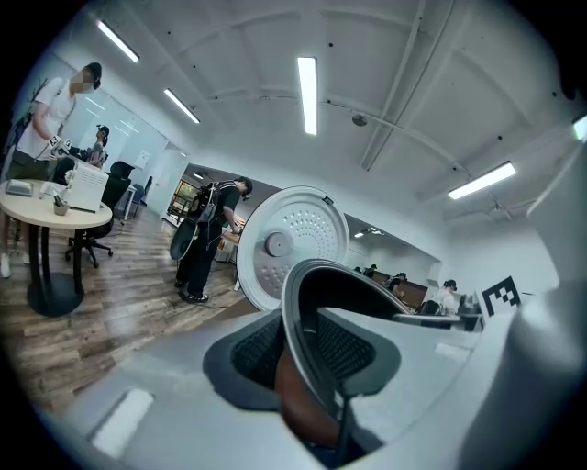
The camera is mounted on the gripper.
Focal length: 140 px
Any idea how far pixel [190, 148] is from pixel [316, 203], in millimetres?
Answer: roughly 5690 millimetres
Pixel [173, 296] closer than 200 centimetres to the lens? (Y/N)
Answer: Y
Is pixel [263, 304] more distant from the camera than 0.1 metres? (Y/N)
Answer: Y
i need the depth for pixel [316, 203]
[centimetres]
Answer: roughly 27.2 centimetres
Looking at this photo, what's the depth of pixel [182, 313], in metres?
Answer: roughly 1.033 metres
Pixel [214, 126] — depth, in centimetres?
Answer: roughly 339.3 centimetres
